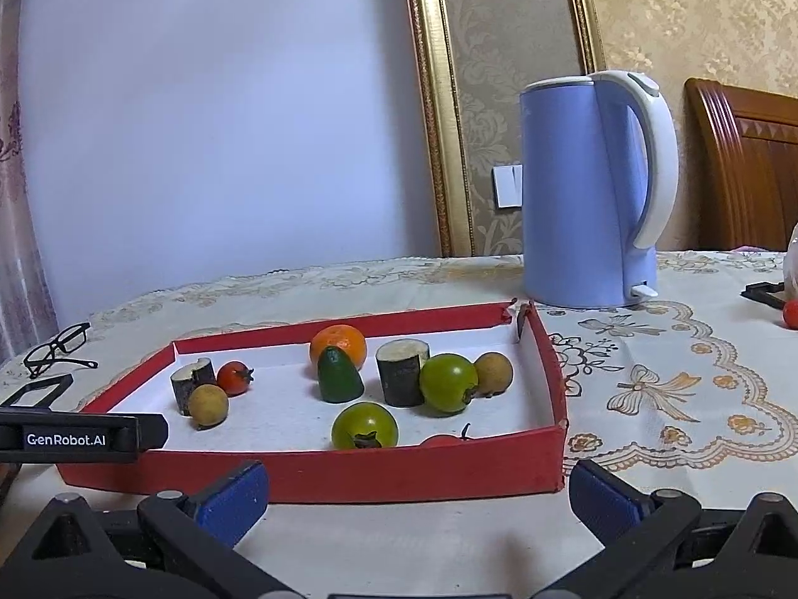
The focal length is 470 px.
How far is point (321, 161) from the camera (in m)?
1.026
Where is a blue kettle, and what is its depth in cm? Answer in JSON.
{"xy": [598, 206], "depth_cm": 40.8}
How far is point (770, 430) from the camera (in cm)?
20.9
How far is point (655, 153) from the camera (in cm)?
33.7
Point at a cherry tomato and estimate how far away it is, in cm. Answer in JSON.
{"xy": [797, 311], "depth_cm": 31.9}
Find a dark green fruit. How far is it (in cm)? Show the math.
Location: (339, 379)
Endpoints: (318, 379), (356, 368)
Apparent size = sqrt((356 - 318)^2 + (379 - 368)^2) = 40 px
True size ≈ 2.7 cm
Depth = focal length * true size / apparent size = 470 * 2.7 / 40 = 31.7 cm
